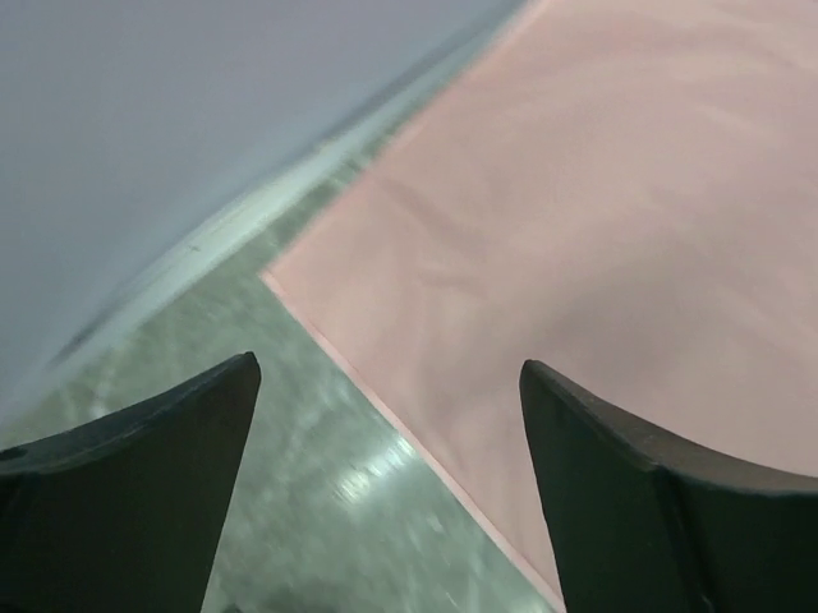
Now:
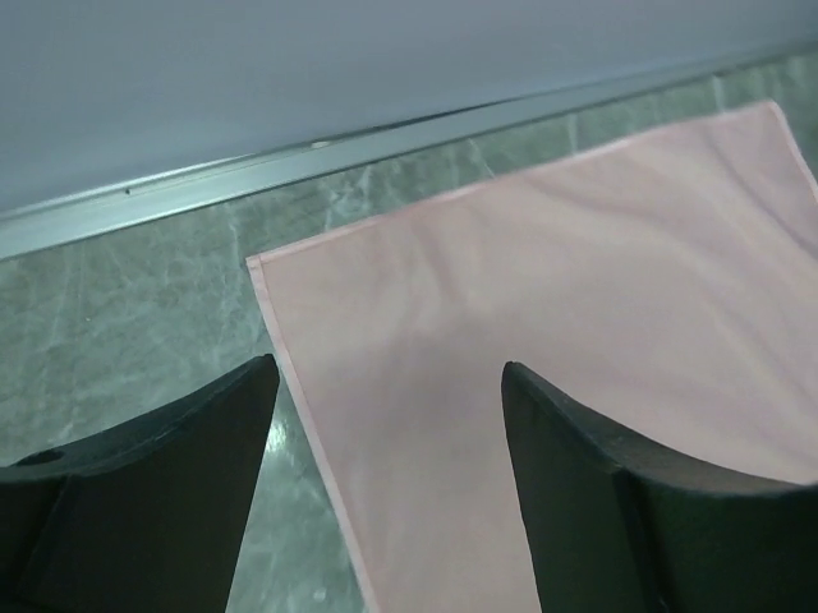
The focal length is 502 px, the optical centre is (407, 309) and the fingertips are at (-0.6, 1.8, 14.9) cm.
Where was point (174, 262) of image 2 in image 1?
[240, 288]
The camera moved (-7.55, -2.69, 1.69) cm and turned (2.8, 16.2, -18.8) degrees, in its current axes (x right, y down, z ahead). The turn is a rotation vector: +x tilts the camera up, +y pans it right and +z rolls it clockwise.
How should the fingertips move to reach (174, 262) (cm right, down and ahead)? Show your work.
Match in image 1: (240, 288)
Lens distortion: small
Corrected for the turn = (240, 288) rotated by (-2.8, -16.2, 18.8) degrees = (80, 225)
Disparity in x = 80 - 174 = -94 px
Pixels from centre = 80 - 407 = -327 px
Depth = (focal length · move right - pixels from centre · move ahead) / disparity = (502 · (-7.55) - (-327) · 1.69) / (-94) = (-3790.1 - (-552.63)) / (-94) = -3237.47 / (-94) = 34.4 cm
Right of the camera = (x - centre x) · depth / focal length = (174 - 407) · 34.4 / 502 = -16.0 cm
Down from the camera = (y - centre y) · depth / focal length = (262 - 309) · 34.4 / 502 = -3.2 cm
Offset = (right, down, depth) - fingertips = (-16.0, -3.2, 34.4) - (-0.6, 1.8, 14.9) = (-15.4, -5.0, 19.5) cm
Is that point where the fingertips would close? no
